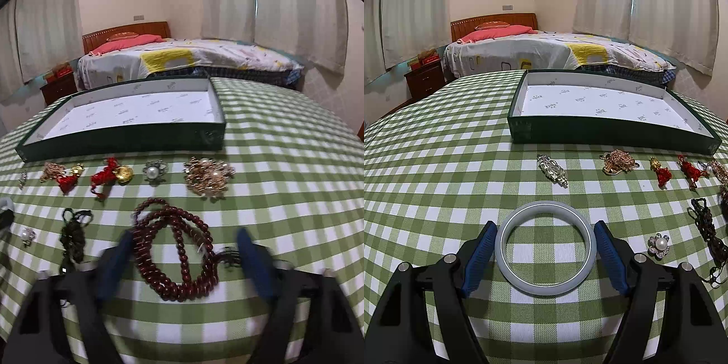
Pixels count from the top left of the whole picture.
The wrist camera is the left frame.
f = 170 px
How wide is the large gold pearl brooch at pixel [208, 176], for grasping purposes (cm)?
4.1cm.
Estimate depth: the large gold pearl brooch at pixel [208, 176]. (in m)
0.148m.
